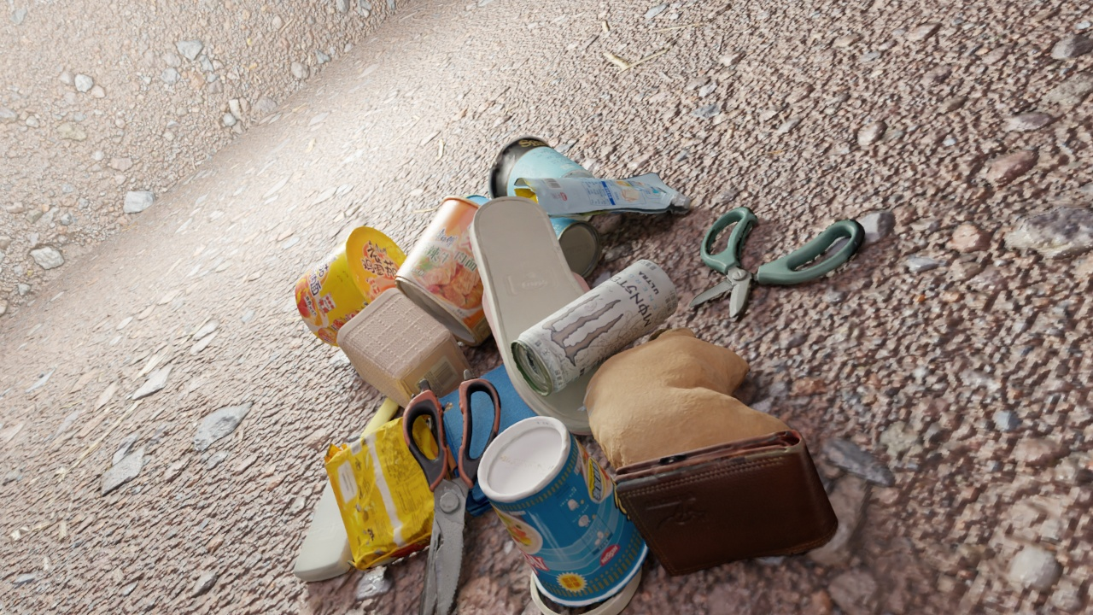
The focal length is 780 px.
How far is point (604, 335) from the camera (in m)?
0.649
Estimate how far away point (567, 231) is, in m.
0.905
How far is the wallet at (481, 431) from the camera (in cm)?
72.1
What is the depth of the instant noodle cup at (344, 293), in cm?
100.4
